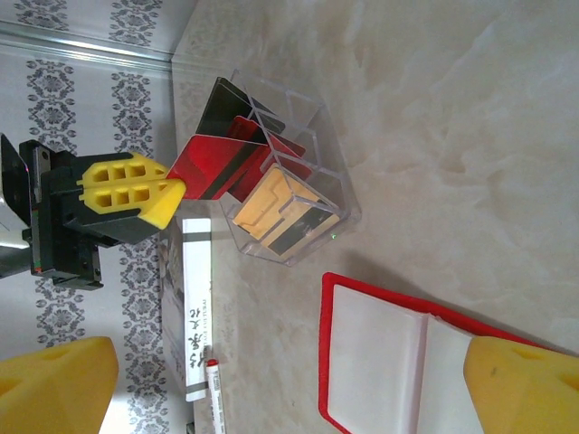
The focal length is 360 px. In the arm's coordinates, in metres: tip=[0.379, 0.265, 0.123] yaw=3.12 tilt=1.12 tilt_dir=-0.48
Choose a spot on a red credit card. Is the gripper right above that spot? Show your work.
Red credit card: pixel (213, 167)
Spot straight below the gripper: (524, 299)
Error right in the image ≈ -0.166 m
Error up in the image ≈ 0.065 m
Image right, in the arm's axes = (cos(yaw), sin(yaw)) = (cos(3.12), sin(3.12)) = (-1.000, 0.022)
Image up, in the arm's axes = (-sin(yaw), cos(yaw)) = (-0.022, -1.000)
Move = error right · image right + error up · image up = -0.166 · (-1.000, 0.022) + 0.065 · (-0.022, -1.000) = (0.165, -0.069) m
New position = tip + move = (0.379, 0.265) + (0.165, -0.069) = (0.544, 0.196) m
Distance to move = √(0.165² + (-0.069)²) = 0.179 m
Lined up (within 0.02 m)? 0.179 ≥ 0.02, so no
